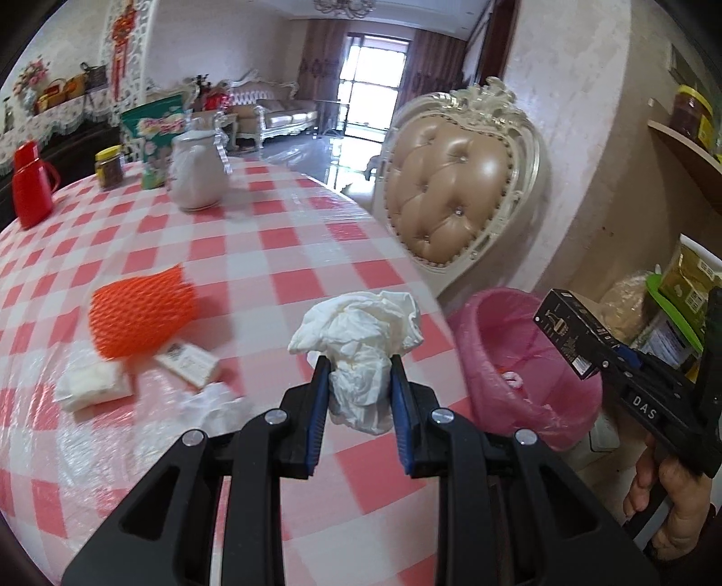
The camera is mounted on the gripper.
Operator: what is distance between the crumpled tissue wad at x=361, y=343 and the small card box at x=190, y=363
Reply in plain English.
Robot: That's roughly 7.4 inches.
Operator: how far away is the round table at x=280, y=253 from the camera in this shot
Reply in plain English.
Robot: That's 14.9 inches.
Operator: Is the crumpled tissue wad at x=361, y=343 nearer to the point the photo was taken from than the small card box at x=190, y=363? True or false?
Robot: True
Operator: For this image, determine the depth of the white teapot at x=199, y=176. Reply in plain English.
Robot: I'd estimate 14.9 inches.
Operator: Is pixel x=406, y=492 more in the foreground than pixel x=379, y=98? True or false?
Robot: True
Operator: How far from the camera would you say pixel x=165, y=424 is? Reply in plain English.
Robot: Looks like 6.9 inches.
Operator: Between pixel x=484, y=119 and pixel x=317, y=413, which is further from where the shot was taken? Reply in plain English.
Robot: Pixel x=484, y=119 is farther.
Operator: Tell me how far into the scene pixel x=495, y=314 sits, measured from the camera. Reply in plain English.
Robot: Close to 16.1 inches.
